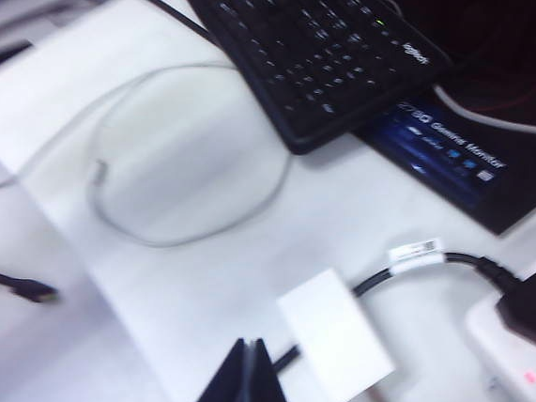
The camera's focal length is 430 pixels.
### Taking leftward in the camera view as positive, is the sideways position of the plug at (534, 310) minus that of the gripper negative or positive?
Negative

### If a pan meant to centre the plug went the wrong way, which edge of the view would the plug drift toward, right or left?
Right

